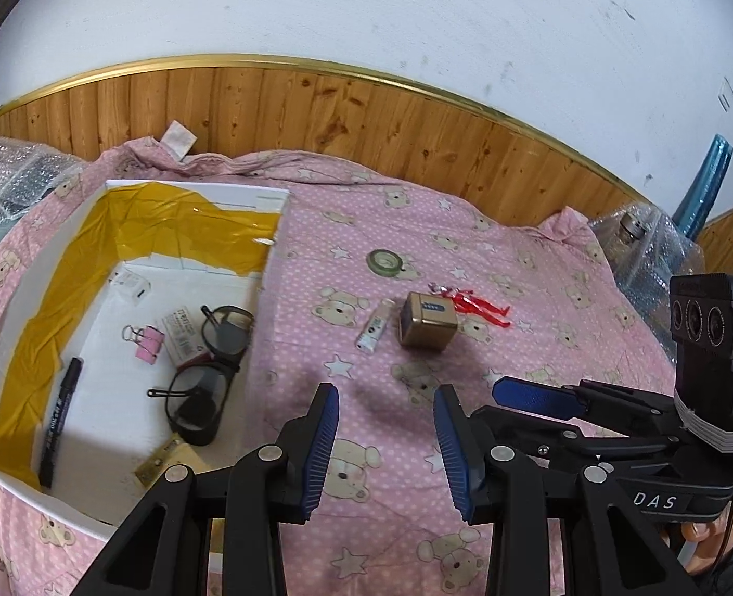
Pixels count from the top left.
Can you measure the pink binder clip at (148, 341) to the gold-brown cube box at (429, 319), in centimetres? Looks like 28.9 centimetres.
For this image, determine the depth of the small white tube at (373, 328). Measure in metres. 0.350 metres from the camera.
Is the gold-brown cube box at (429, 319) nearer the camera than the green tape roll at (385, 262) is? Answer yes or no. Yes.
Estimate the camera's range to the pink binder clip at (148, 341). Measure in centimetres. Estimated at 25.8 centimetres.
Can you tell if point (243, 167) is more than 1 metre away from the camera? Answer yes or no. No.
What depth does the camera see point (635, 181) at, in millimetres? I'd estimate 552 millimetres.
